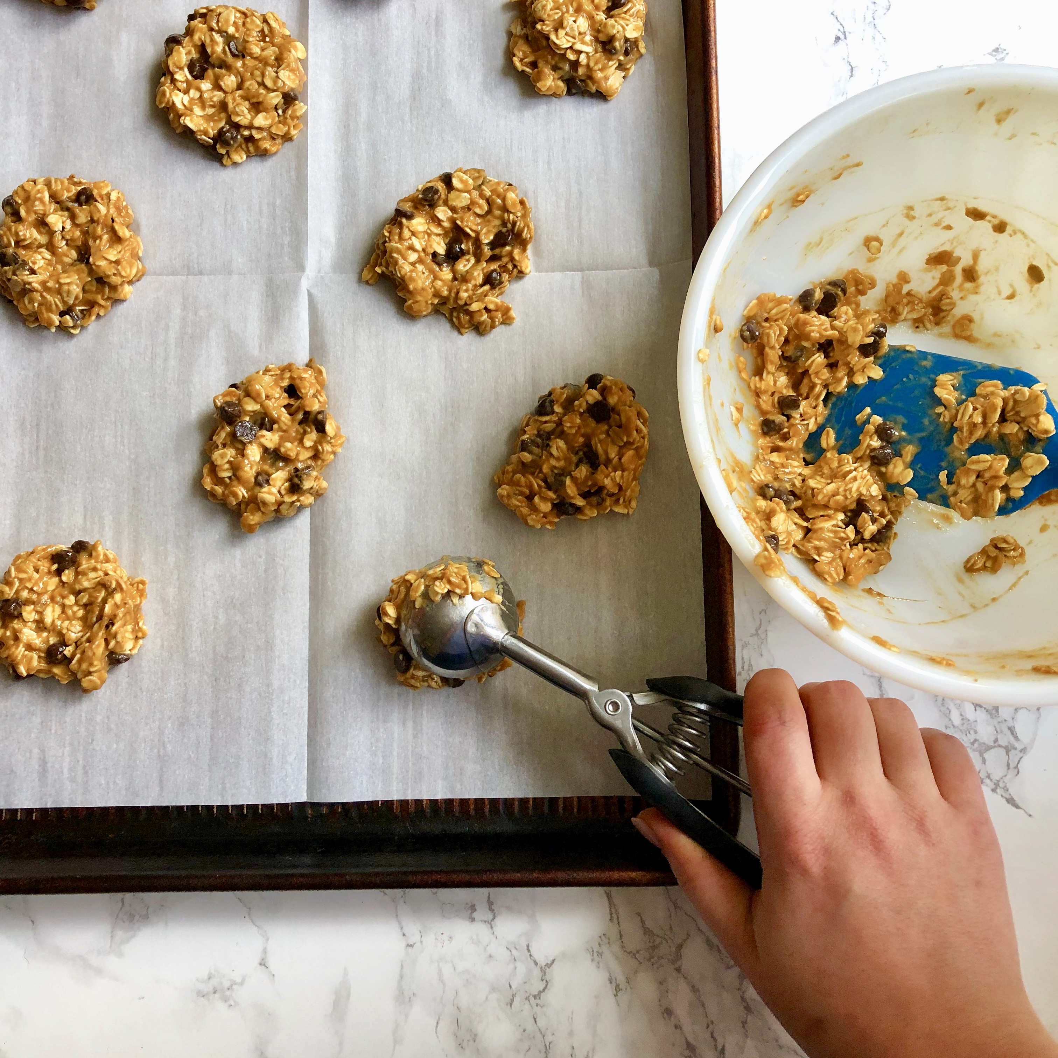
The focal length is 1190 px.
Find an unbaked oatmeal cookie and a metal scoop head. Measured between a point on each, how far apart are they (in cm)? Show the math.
Unbaked oatmeal cookie: pixel (272, 442), depth ~ 46.5 cm
Metal scoop head: pixel (458, 626), depth ~ 44.4 cm
Difference in the image plane ~ 10.2 cm
Depth difference = 46.5 - 44.4 = 2.1 cm
Total distance = sqrt(difference in the image plane**2 + depth difference**2) = sqrt(10.2**2 + 2.1**2) = 10.4 cm
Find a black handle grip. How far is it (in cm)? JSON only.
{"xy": [690, 817], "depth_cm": 41.6}
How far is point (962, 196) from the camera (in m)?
0.462
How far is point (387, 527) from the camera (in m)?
0.474
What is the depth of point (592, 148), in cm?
48.6
